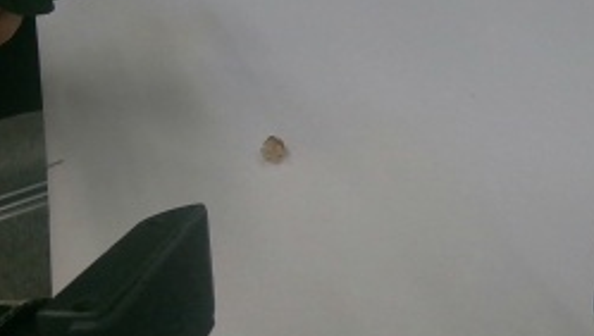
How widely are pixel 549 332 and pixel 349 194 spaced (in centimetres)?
11.0

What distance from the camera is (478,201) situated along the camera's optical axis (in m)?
0.241

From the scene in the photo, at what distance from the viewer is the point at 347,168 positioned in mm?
268

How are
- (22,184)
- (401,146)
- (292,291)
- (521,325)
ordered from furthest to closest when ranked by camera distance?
(22,184) > (401,146) > (292,291) > (521,325)

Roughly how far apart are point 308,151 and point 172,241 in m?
0.210

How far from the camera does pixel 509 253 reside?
217 mm

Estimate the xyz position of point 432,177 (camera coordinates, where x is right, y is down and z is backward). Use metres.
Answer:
(0.069, 0.005, -0.256)

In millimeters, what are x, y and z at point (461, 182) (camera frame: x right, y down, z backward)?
(82, 7, -250)

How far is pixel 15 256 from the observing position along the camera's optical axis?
1.146 m

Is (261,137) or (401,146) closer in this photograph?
(401,146)

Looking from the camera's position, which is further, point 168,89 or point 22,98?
point 22,98

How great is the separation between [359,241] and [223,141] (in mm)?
105

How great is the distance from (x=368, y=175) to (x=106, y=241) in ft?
0.429

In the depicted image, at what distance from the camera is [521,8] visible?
0.359m

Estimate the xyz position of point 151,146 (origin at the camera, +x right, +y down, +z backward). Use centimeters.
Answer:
(-8.0, -1.2, -30.1)

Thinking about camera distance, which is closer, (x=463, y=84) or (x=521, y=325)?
(x=521, y=325)

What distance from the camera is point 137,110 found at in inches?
12.88

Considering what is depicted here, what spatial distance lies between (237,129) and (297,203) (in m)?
0.070

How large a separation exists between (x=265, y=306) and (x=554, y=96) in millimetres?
202

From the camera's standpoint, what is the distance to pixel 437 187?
250mm

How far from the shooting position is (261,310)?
21.5 cm

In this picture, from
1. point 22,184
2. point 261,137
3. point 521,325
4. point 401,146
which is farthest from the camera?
point 22,184

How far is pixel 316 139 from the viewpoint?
288 millimetres
